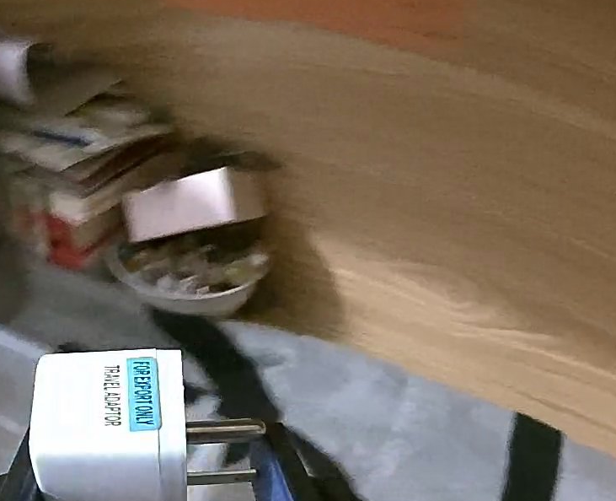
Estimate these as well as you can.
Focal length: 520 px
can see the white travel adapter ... yes
